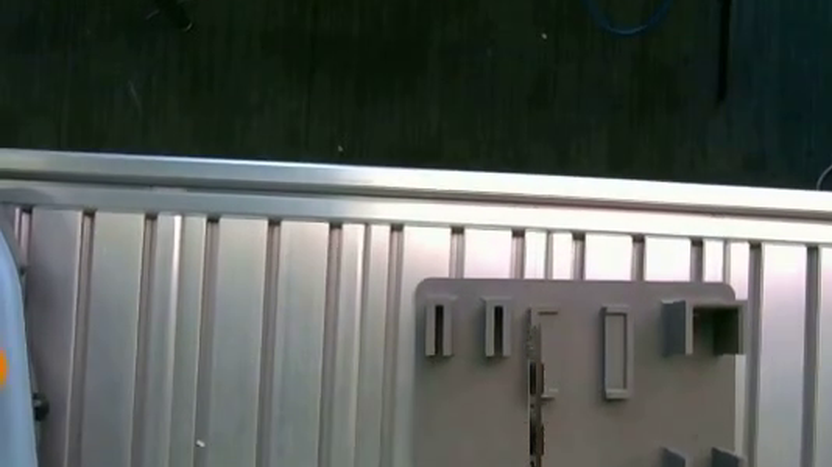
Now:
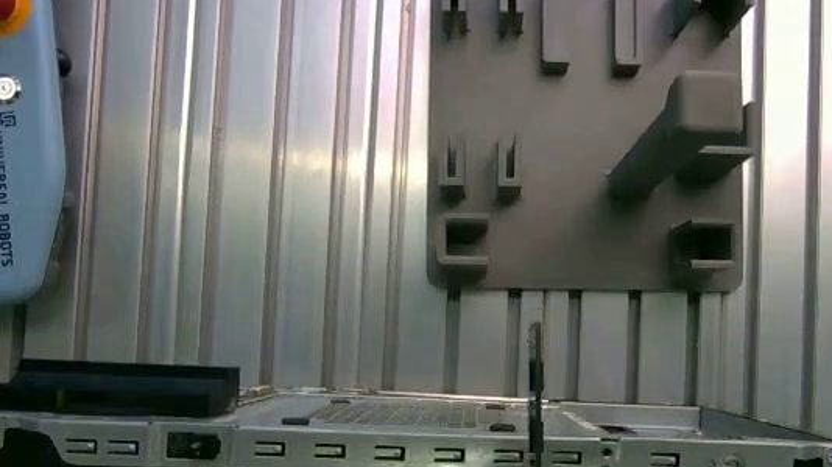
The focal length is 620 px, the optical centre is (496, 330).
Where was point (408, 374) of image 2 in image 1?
out of view
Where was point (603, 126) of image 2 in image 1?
[592, 453]
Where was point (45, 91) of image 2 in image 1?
[21, 453]
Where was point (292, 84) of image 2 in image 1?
[273, 407]
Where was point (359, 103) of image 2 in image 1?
[342, 427]
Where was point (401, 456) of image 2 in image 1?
out of view
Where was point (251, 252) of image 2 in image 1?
out of view
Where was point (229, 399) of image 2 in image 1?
out of view
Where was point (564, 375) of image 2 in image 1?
out of view
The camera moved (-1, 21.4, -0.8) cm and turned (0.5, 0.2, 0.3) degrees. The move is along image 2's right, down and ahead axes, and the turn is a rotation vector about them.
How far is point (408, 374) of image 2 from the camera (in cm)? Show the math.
In image 1: out of view, so can't triangulate
Depth by eye ≈ 39.7 cm
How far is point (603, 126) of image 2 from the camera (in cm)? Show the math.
In image 1: (592, 453)
Lens distortion: small
With the camera's turn undone = (592, 453) rotated by (-0.5, -0.2, -0.3) degrees = (591, 458)
Shift in y = 458 − 126 = 332 px
Pixels from centre = 458 − 330 = 128 px
Depth = (focal length × move down − pixels from centre × move ahead) / shift = (620 × 21.4 − 128 × (-0.8)) / 332 = (13268 − (-102.4)) / 332 = 13370.4 / 332 = 40.3 cm
